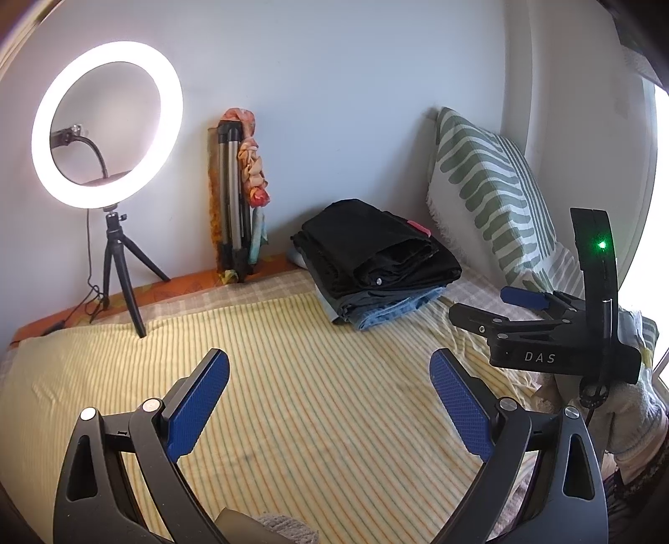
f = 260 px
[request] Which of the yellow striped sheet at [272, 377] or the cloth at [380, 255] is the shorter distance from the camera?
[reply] the yellow striped sheet
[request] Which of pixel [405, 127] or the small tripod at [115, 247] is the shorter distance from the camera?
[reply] the small tripod at [115, 247]
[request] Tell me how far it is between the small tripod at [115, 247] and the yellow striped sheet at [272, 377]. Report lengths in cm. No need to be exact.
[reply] 30cm
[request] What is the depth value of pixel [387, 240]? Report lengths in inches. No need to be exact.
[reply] 14in
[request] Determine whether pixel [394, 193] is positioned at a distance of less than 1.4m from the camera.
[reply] yes
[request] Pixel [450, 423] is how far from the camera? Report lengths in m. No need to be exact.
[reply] 0.25m
